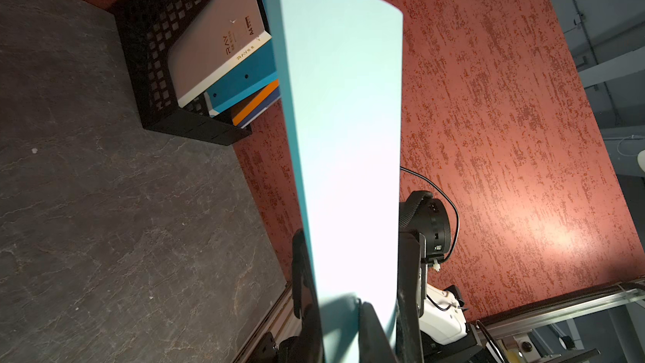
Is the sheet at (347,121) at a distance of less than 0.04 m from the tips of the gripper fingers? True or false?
False.
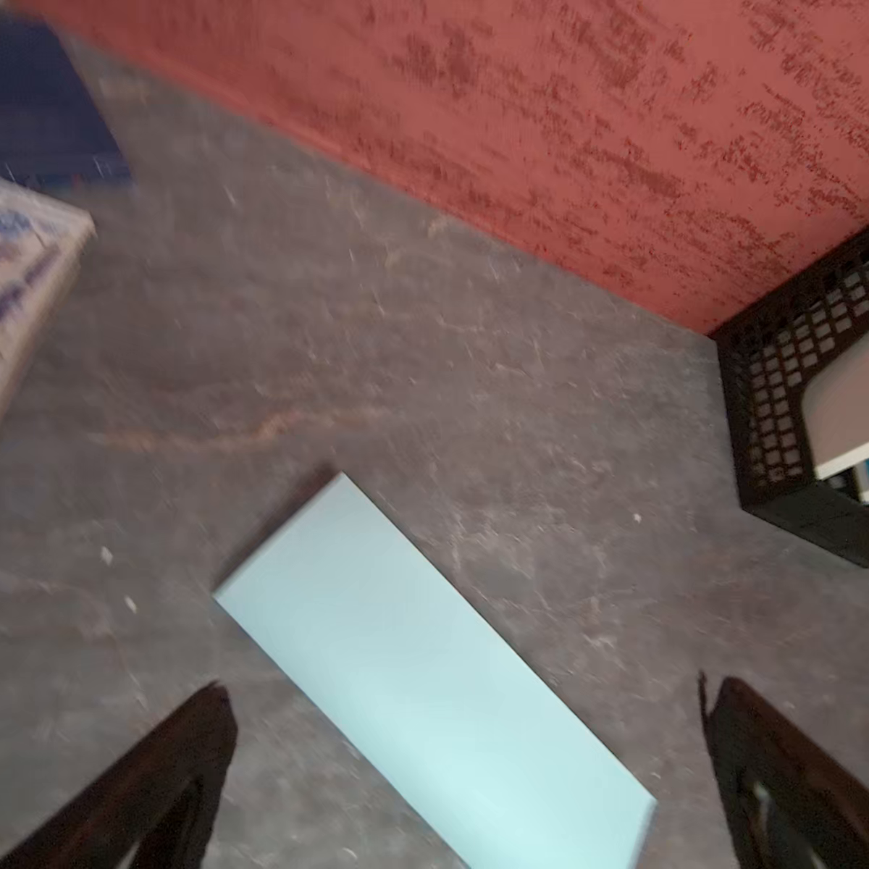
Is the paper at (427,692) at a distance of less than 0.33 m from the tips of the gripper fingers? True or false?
True.
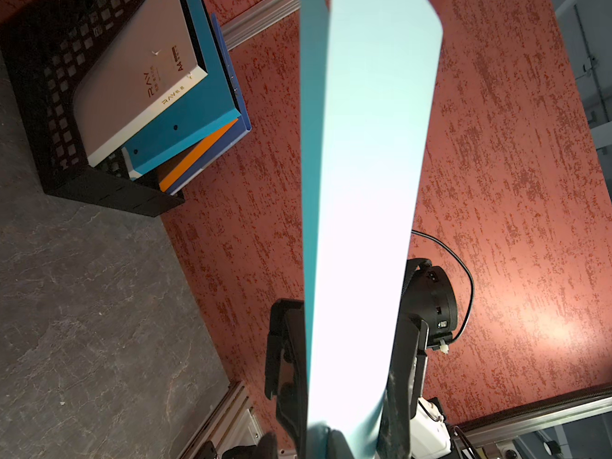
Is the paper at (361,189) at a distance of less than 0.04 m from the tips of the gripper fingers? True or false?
False.
